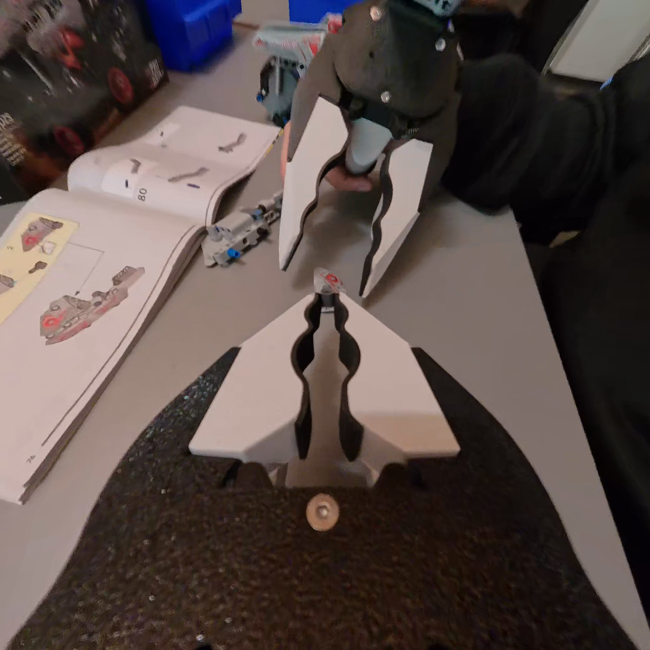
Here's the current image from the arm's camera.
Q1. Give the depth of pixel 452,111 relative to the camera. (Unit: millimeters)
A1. Roughly 167 millimeters

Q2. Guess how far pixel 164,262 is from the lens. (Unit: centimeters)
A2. Roughly 19.4 centimeters

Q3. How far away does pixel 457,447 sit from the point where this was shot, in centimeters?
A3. Roughly 6.5 centimeters

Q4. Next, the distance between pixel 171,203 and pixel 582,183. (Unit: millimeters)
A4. Roughly 384 millimeters

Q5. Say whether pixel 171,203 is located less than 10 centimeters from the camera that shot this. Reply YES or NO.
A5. NO

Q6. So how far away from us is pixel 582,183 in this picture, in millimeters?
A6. Roughly 268 millimeters

